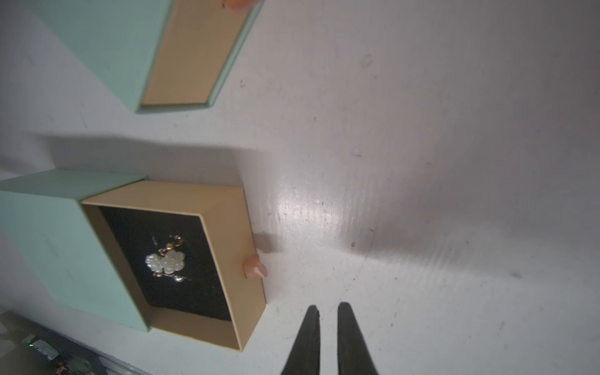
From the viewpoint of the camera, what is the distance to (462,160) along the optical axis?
0.082m

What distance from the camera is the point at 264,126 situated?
0.098 m

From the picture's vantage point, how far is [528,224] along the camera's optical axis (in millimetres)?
84

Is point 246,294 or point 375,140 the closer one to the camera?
point 375,140

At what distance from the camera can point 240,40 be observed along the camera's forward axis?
8.6 cm

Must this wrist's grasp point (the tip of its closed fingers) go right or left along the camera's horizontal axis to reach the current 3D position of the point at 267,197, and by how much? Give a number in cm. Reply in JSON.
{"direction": "left", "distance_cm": 2.6}

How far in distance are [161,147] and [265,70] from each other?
76mm

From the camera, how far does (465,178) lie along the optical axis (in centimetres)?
8.5

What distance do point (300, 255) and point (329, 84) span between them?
8.4cm

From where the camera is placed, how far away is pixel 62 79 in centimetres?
11.9

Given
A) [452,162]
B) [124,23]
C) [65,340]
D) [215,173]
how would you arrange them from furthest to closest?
[65,340] → [215,173] → [452,162] → [124,23]

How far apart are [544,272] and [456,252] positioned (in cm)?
3.4

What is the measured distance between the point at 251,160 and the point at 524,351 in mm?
166

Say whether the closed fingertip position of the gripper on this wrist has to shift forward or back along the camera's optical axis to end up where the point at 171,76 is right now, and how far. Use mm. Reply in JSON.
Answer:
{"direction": "back", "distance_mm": 22}

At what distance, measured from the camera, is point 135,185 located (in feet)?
0.402

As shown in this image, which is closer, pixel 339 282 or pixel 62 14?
pixel 62 14

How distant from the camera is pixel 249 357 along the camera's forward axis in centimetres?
17.9

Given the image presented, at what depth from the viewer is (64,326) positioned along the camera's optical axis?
0.274 m

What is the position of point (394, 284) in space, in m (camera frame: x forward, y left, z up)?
(0.112, -0.047, -0.046)

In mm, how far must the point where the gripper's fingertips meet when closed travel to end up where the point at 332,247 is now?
32

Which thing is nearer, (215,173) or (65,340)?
(215,173)

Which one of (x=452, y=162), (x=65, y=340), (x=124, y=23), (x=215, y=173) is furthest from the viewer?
(x=65, y=340)

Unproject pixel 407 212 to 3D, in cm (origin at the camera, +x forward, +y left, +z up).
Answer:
(9.6, -4.6, -0.9)

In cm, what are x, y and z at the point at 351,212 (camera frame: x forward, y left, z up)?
(10.3, -2.2, -1.0)

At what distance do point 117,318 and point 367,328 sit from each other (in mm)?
172

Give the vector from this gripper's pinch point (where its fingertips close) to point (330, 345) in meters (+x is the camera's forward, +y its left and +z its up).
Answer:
(0.050, -0.012, -0.047)

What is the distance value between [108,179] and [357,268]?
6.13 inches
